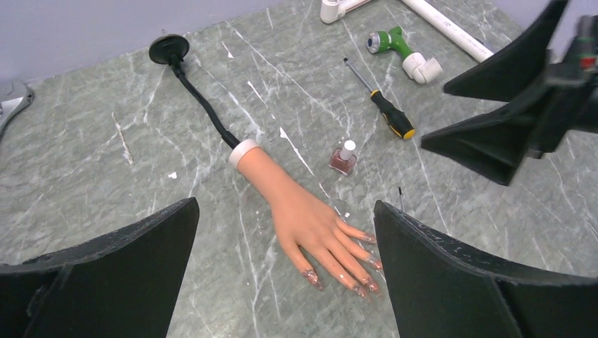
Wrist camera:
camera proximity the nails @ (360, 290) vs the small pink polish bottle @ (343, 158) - the nails
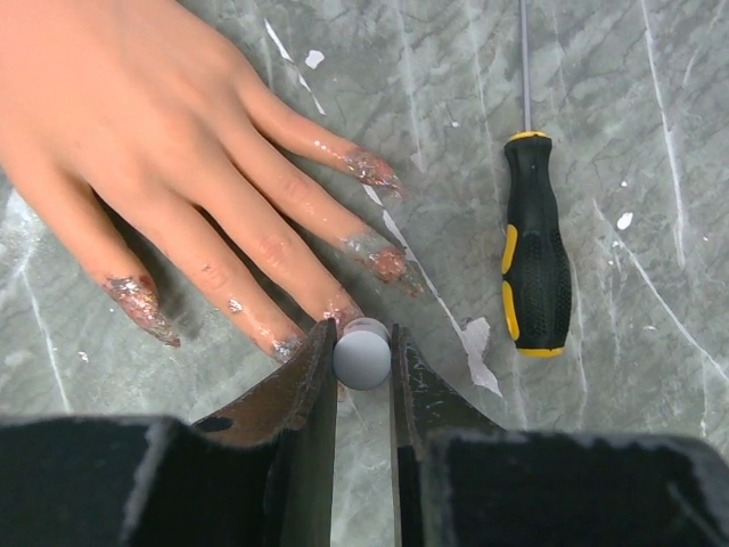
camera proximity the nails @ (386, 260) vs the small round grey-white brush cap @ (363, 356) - the small round grey-white brush cap
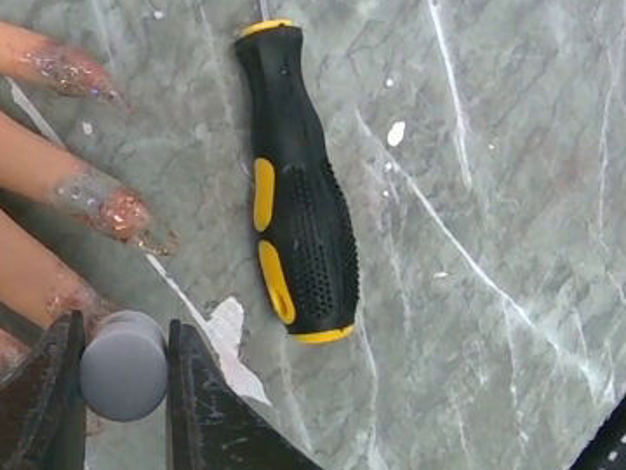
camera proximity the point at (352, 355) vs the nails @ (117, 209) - the nails @ (117, 209)
